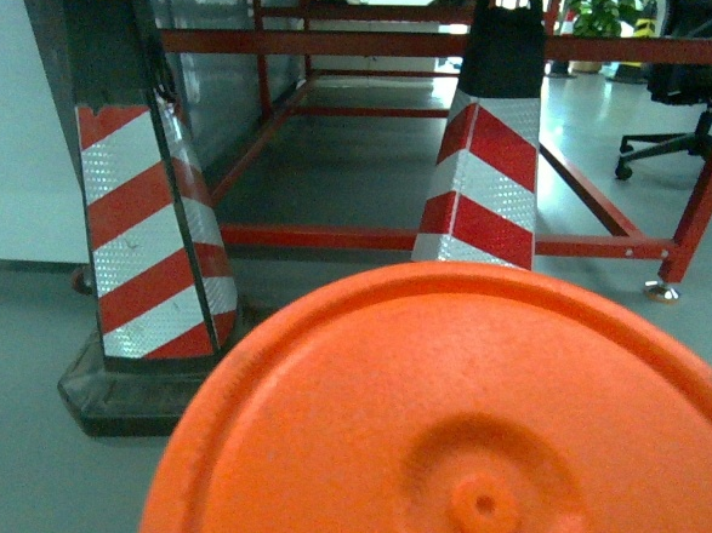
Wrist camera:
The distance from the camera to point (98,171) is 69.4 centimeters.
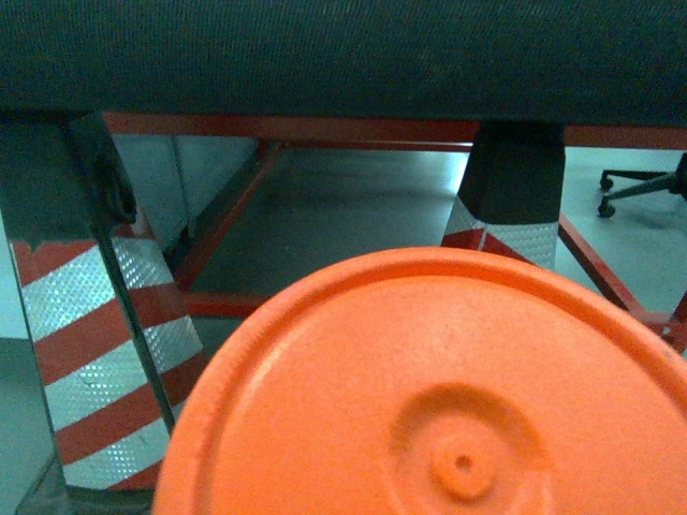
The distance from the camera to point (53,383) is 56.7 centimeters.
